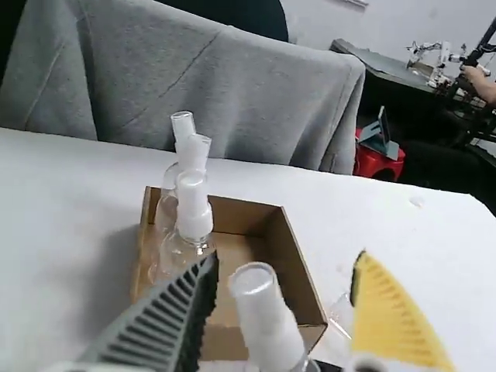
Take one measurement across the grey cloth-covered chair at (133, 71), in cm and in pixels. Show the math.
Actual size ≈ 47.5 cm
Opposite edges: (9, 54), (359, 103)
Apparent size = sqrt((359 - 9)^2 + (103 - 54)^2) = 353 px
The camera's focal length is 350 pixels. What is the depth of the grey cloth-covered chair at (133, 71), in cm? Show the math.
Distance = focal length * actual size / apparent size = 350 * 47.5 / 353 = 47.1 cm
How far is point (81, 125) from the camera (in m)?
0.463
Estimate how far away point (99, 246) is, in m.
0.323
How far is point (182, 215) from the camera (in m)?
0.226
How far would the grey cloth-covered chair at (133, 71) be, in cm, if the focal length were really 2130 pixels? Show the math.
Distance = focal length * actual size / apparent size = 2130 * 47.5 / 353 = 286.6 cm
